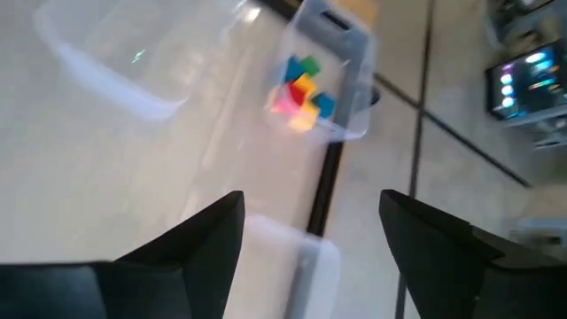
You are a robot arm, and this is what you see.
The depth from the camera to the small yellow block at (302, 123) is 0.414 m.
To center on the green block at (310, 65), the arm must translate right.
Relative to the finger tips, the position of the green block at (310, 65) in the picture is higher.
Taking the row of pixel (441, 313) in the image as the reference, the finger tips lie above it.
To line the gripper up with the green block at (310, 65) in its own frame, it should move 0.035 m right and 0.038 m up.
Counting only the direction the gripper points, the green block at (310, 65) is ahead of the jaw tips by 0.380 m.
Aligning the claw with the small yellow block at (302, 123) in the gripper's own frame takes 0.020 m right and 0.040 m down.
